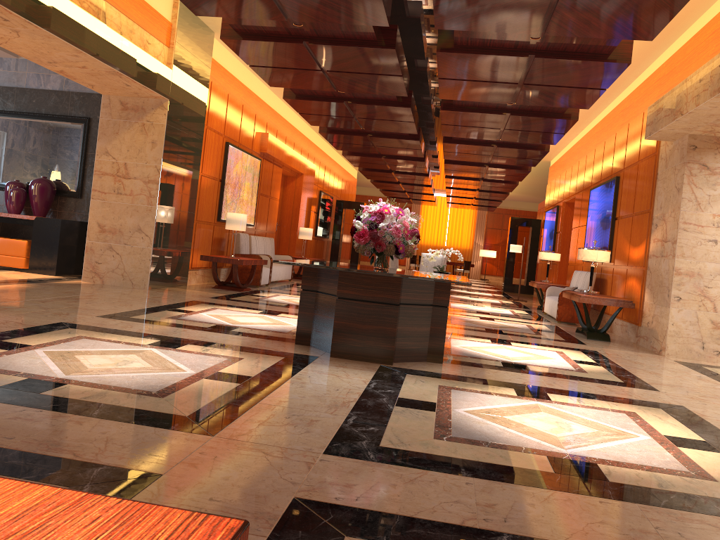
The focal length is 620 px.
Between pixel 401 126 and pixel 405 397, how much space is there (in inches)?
333

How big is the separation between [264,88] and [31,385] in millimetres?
10851

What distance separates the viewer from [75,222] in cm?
977

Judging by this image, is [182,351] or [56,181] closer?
[182,351]

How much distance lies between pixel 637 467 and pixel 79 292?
6754 mm

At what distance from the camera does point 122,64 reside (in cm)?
763

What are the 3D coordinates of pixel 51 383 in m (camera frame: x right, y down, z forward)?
(-1.68, 0.76, 3.40)

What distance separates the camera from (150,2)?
831 cm

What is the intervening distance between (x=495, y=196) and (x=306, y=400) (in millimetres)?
19552

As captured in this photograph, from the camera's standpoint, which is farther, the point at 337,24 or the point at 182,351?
the point at 337,24

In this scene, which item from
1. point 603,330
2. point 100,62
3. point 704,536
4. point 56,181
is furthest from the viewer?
point 56,181

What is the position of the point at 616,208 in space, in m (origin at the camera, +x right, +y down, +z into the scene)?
(4.30, -0.61, 10.42)

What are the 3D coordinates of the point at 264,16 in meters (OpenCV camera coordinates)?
(-1.03, -2.46, 6.70)

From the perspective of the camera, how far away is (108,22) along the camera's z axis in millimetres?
7408

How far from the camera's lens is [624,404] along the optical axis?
4.48m

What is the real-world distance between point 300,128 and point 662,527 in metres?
15.2

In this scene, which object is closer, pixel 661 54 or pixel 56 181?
pixel 661 54

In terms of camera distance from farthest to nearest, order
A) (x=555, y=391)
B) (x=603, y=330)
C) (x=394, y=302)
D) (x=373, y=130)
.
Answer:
(x=373, y=130), (x=603, y=330), (x=394, y=302), (x=555, y=391)

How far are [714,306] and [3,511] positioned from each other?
27.1 feet

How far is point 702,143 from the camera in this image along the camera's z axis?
24.9 feet

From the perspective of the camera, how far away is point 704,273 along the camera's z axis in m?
7.55

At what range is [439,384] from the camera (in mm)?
4475

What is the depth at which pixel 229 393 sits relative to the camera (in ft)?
11.8
